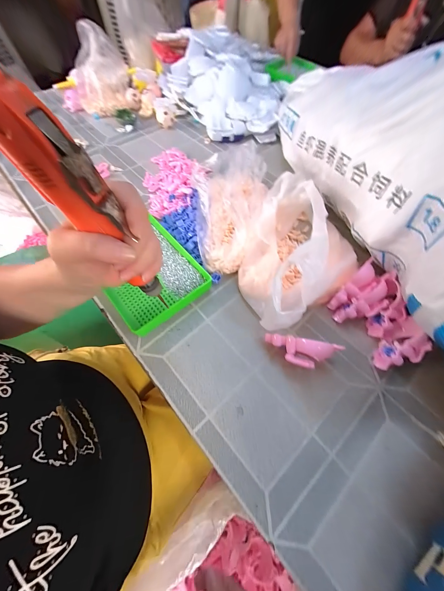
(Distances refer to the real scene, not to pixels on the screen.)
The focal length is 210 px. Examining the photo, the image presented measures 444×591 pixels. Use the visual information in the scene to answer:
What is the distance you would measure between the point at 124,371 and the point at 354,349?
41.5 centimetres

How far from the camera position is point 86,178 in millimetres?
134

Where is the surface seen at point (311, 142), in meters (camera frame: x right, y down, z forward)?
(0.175, -0.297, 0.401)

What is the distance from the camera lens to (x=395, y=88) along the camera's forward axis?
0.912 ft

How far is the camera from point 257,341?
1.078ft

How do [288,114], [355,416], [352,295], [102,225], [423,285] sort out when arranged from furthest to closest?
1. [288,114]
2. [352,295]
3. [355,416]
4. [423,285]
5. [102,225]

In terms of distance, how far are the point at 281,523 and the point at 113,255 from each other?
33.7 cm

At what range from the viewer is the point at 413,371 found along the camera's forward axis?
31.1 centimetres

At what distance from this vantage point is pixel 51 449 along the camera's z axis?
0.178m

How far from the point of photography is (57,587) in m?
0.243

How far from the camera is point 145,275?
202 millimetres

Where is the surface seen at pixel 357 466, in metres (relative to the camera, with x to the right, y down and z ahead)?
(0.172, 0.217, 0.261)

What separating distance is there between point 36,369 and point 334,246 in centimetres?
51.6

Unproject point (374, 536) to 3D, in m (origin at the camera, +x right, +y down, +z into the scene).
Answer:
(0.168, 0.266, 0.227)

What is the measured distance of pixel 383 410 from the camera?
0.287m

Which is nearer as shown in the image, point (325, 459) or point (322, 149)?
point (325, 459)

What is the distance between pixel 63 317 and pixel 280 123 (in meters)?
0.719

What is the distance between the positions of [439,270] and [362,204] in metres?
0.155

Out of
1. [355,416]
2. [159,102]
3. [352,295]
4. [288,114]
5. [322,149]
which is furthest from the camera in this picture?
[159,102]

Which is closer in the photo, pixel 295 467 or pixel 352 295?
pixel 295 467

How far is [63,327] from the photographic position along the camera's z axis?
49.7 centimetres

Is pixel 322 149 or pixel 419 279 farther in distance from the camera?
pixel 322 149

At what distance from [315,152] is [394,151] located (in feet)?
0.482
